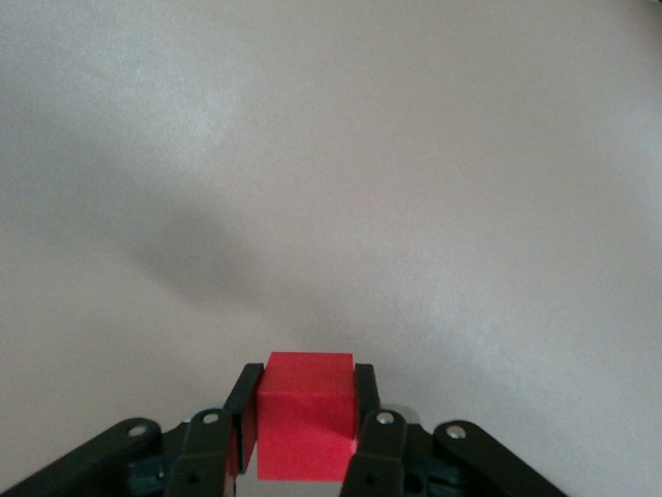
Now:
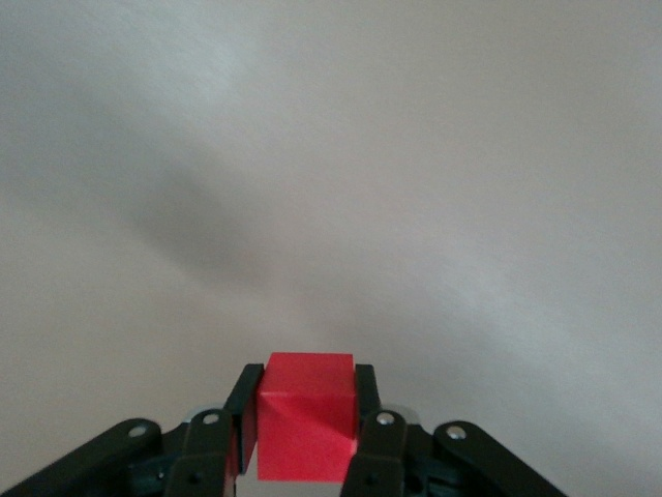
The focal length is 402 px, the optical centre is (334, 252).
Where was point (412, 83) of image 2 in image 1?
[391, 145]
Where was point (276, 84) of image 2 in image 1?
[255, 150]
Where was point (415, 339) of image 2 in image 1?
[404, 398]
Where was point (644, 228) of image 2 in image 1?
[618, 276]
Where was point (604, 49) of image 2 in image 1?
[570, 109]
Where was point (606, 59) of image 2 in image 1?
[573, 119]
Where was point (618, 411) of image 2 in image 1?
[605, 455]
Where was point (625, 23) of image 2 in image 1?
[586, 86]
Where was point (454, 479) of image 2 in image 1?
on the gripper
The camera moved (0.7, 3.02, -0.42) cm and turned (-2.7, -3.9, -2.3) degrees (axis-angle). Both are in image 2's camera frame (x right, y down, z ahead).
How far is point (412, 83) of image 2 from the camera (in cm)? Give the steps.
Same point in image 1: (391, 145)
Lens distortion: small
Without the rotation = (391, 145) rotated by (2.7, 3.9, 2.3) degrees = (425, 126)
Shift in y = 126 - 83 = 43 px
Pixels from centre = 126 - 252 = -126 px
Depth = (focal length × move down - pixels from centre × move ahead) / shift = (402 × 3.02 - (-126) × (-0.42)) / 43 = (1214.04 - 52.92) / 43 = 1161.12 / 43 = 27.0 cm
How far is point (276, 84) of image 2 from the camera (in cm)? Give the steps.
Same point in image 1: (255, 150)
Lens distortion: small
Without the rotation = (255, 150) rotated by (2.7, 3.9, 2.3) degrees = (287, 128)
Shift in y = 128 - 84 = 44 px
Pixels from centre = 128 - 252 = -124 px
Depth = (focal length × move down - pixels from centre × move ahead) / shift = (402 × 3.02 - (-124) × (-0.42)) / 44 = (1214.04 - 52.08) / 44 = 1161.96 / 44 = 26.4 cm
